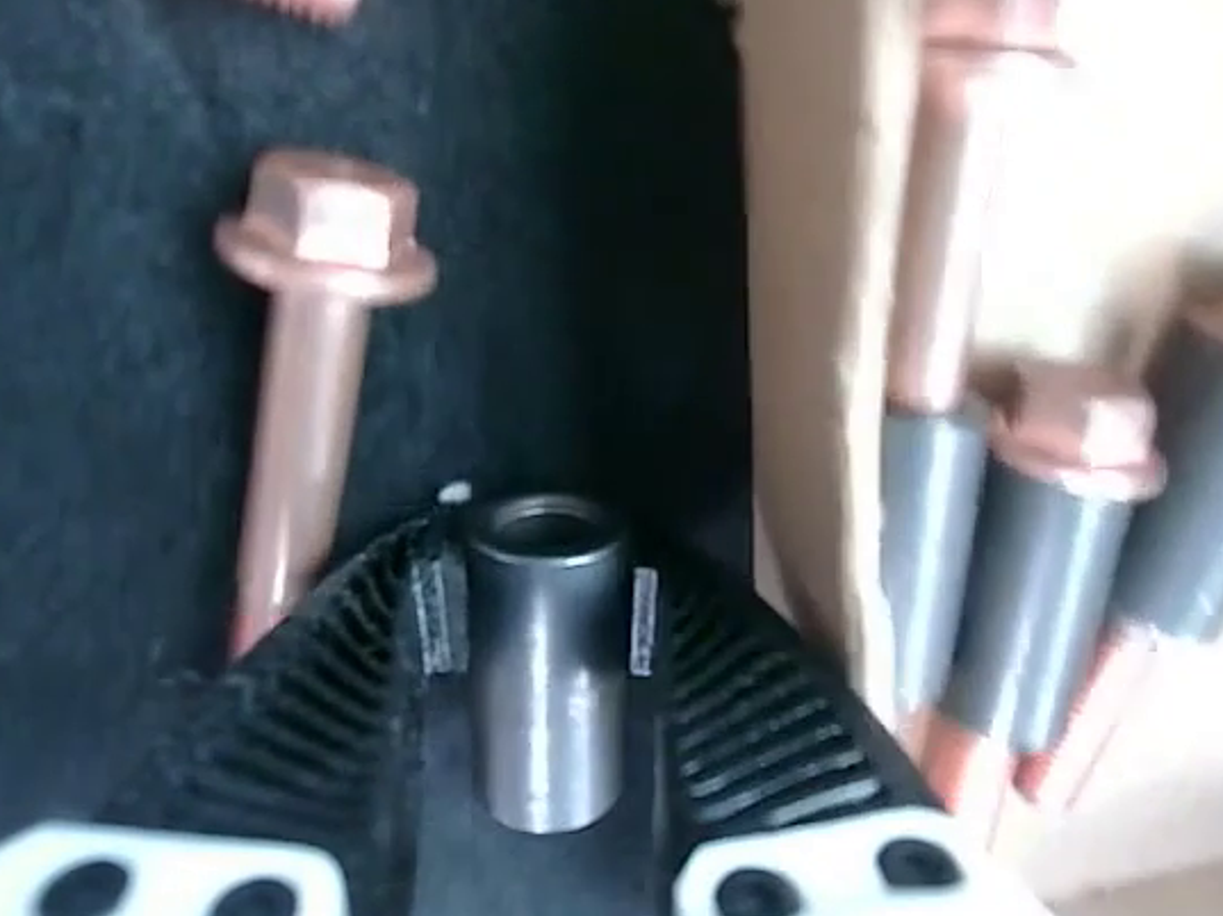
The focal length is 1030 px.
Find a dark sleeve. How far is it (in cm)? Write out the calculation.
Position in the image: (540, 682)
Edges: (557, 496), (574, 831)
Span in pixels = sqrt((574 - 557)^2 + (831 - 496)^2) = 335 px
Real span: about 4.1 cm
Depth = focal length * real span / span in pixels = 1030 * 4.1 / 335 = 12.6 cm
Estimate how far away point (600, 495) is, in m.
0.141
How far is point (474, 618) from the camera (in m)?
0.122
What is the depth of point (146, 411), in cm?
12.3
